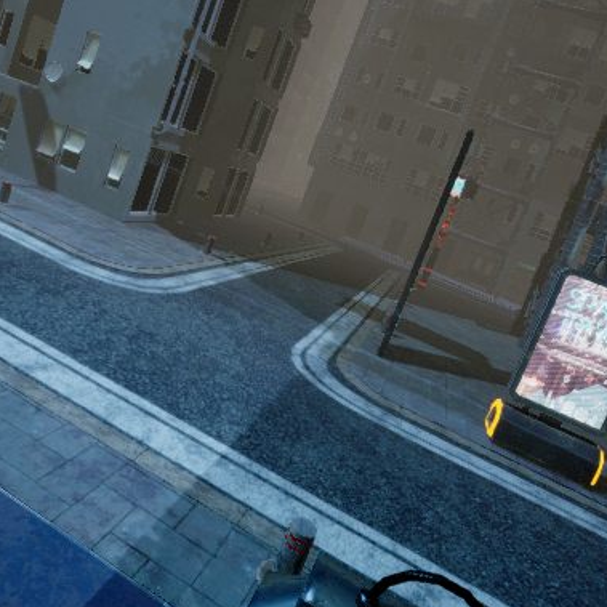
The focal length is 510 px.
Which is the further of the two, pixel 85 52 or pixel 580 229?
pixel 580 229

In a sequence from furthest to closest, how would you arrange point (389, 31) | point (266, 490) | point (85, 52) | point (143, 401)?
point (389, 31), point (85, 52), point (143, 401), point (266, 490)

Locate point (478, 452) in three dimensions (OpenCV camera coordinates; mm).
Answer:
(2934, 2436, 9342)

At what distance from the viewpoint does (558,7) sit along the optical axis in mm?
31364

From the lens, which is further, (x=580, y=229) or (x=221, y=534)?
(x=580, y=229)

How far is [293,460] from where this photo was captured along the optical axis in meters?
6.80

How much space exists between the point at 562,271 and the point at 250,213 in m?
22.0

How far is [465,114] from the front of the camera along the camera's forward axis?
33.5 metres

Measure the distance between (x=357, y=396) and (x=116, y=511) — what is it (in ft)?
17.9

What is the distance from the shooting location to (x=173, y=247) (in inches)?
578

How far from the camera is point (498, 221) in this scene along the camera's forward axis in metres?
35.6

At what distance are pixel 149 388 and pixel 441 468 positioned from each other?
4465mm

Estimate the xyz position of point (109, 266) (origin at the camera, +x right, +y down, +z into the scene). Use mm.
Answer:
(-4256, -849, 11020)

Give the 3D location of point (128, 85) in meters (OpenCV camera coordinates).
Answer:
(-5.29, -6.60, 14.46)

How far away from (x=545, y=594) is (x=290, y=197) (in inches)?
2174

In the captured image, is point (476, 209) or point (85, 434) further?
point (476, 209)

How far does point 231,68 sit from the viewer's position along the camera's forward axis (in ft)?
64.4

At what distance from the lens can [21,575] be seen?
163cm

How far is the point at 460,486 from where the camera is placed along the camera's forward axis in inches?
312

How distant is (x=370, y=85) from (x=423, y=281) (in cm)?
1959

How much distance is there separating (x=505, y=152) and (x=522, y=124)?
224cm

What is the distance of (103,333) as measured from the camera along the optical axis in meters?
7.96

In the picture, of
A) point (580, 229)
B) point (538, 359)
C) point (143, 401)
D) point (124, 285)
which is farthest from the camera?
point (580, 229)
